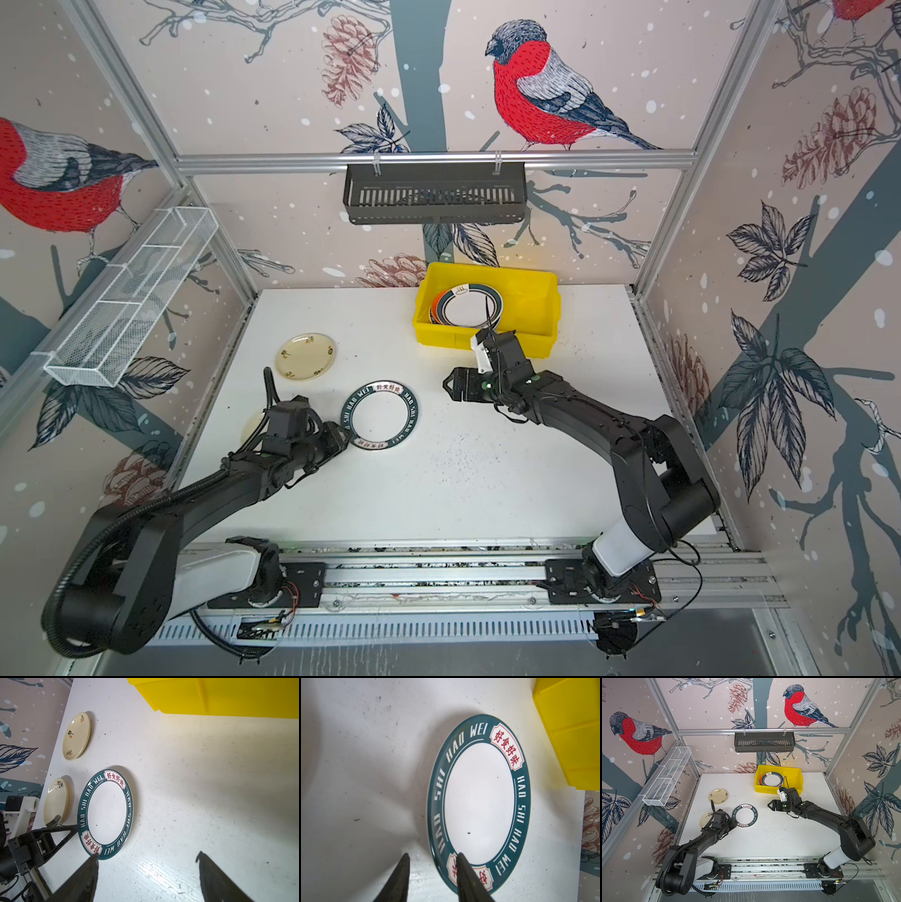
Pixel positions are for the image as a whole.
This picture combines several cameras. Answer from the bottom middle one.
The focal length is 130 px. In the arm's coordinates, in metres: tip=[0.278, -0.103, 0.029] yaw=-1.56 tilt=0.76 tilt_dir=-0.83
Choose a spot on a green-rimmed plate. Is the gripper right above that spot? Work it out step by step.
Green-rimmed plate: pixel (479, 797)
Spot straight below the gripper: (432, 858)
Gap right in the picture ≈ 0.077 m
Gap up in the picture ≈ 0.039 m
Picture right, in the arm's axes = (cos(yaw), sin(yaw)) = (cos(-1.56), sin(-1.56)) = (0.011, -1.000)
Picture up, in the arm's axes = (-sin(yaw), cos(yaw)) = (1.000, 0.011)
Move = gap right × picture right + gap up × picture up = 0.077 × (0.011, -1.000) + 0.039 × (1.000, 0.011) = (0.040, -0.077) m
Target = tip + move = (0.278, -0.103) + (0.040, -0.077) = (0.318, -0.180) m
Length of the move = √(0.040² + (-0.077)²) = 0.087 m
Lined up (within 0.02 m)? 0.087 ≥ 0.02, so no
